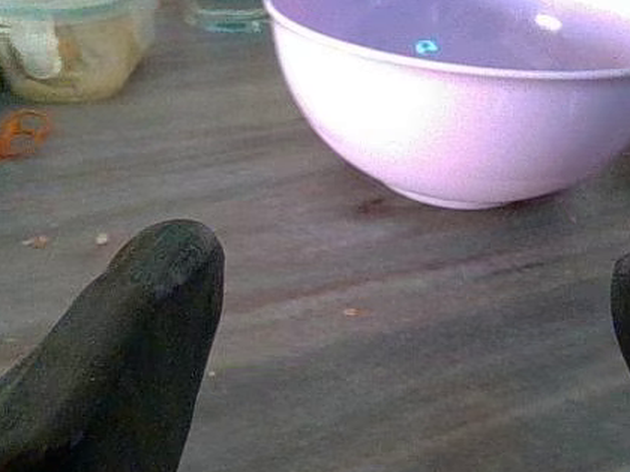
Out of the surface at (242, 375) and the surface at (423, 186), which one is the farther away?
surface at (423, 186)
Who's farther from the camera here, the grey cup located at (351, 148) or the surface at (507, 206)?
grey cup not visible
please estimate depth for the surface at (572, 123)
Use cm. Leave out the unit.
15.5
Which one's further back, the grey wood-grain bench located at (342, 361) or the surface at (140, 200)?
surface at (140, 200)
